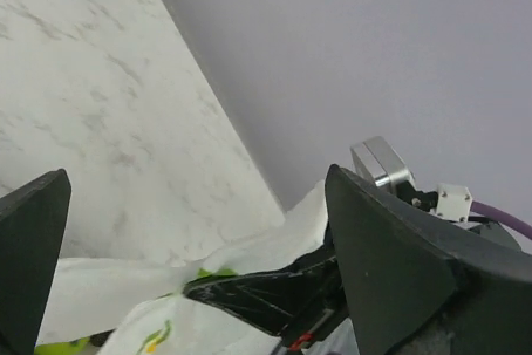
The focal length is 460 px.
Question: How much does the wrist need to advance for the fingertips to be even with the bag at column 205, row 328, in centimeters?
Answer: 2.1 centimetres

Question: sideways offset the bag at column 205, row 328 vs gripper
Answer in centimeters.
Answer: Right by 0.6 centimetres

